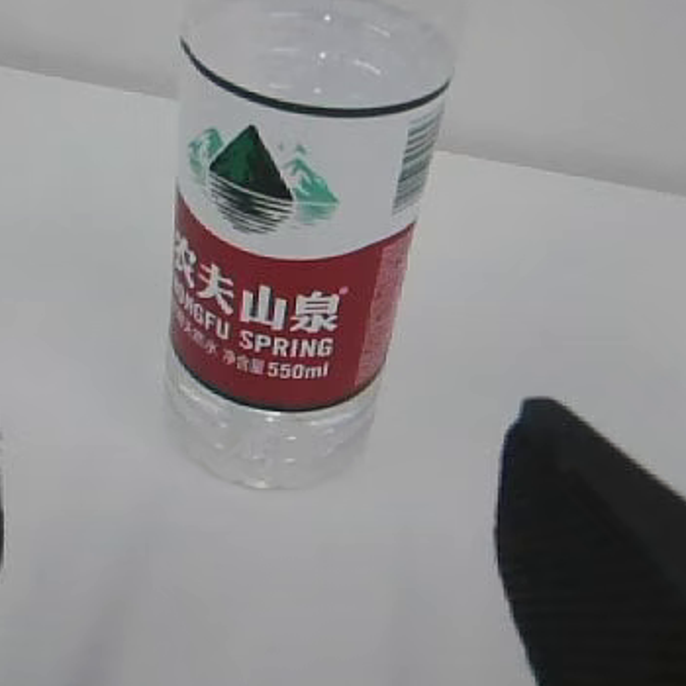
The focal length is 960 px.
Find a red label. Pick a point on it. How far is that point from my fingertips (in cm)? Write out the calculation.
Where the fingertips would meet: at (243, 437), depth ≈ 12.1 cm
Red label: at (281, 334), depth ≈ 23.7 cm
Forward = object depth − fingertip depth = 23.7 − 12.1 = 11.6 cm
Right of the fingertips ≈ 0.8 cm
Down from the fingertips ≈ -0.1 cm
Straight-line distance = √(forward² + right² + down²) = √(11.6² + 0.8² + (-0.1)²) = 11.6 cm
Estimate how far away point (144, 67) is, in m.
0.47
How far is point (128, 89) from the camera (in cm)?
47.9
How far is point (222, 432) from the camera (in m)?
0.27
